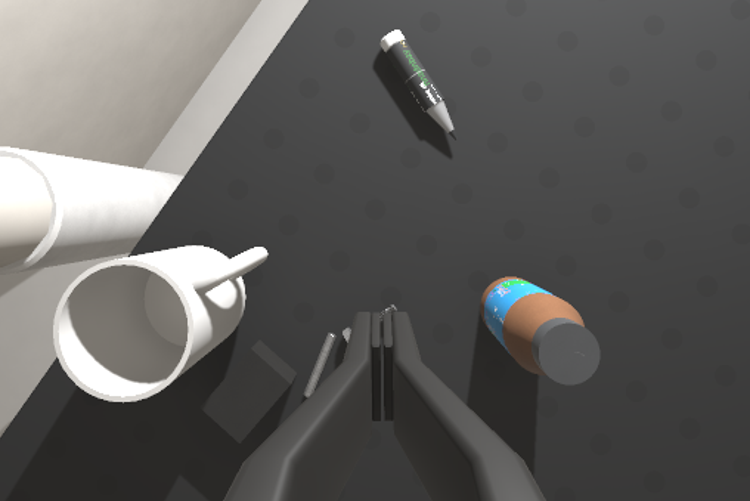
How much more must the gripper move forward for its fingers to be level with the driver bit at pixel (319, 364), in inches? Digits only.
8.0
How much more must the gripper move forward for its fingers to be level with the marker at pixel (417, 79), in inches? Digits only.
9.6
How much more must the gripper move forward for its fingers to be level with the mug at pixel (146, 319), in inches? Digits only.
8.3
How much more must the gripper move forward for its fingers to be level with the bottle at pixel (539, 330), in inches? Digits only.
4.3
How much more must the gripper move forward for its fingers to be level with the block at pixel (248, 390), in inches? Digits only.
7.1
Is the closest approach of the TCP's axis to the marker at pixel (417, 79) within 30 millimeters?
no
